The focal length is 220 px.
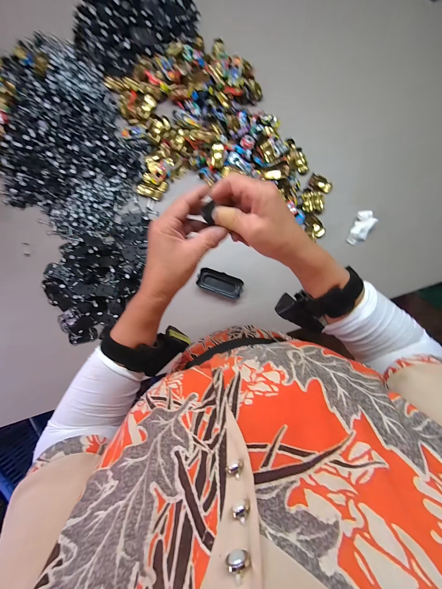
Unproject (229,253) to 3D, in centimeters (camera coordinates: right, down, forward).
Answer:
(2.0, -9.7, 51.4)

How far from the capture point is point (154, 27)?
56.0cm

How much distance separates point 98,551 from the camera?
139 mm

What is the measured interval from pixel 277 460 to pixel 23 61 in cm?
92.6

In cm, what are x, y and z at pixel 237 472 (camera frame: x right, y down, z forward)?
(1.1, 11.9, 14.8)

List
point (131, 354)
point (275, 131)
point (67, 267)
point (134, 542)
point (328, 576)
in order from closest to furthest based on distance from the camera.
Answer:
1. point (328, 576)
2. point (134, 542)
3. point (131, 354)
4. point (67, 267)
5. point (275, 131)

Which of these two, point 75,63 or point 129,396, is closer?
point 129,396

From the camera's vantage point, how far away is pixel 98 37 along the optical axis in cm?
53.3

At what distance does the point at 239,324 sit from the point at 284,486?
40.8 cm

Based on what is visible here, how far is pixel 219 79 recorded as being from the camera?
1.820 feet

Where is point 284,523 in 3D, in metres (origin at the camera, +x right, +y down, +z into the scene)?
(0.036, 0.129, 0.124)

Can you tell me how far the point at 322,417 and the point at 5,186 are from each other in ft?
2.535

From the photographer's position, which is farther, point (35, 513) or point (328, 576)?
point (35, 513)

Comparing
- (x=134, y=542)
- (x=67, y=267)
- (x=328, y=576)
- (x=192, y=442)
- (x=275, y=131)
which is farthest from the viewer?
(x=275, y=131)

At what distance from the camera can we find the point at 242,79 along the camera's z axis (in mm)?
571

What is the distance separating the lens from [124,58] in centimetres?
56.6

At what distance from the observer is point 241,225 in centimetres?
23.4

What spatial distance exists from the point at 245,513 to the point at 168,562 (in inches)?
1.96

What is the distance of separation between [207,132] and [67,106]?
34.5 cm

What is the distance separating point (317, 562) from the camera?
109 millimetres

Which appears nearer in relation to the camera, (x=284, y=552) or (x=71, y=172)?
(x=284, y=552)

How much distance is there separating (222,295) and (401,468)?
433 millimetres

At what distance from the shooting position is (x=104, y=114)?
0.551 meters
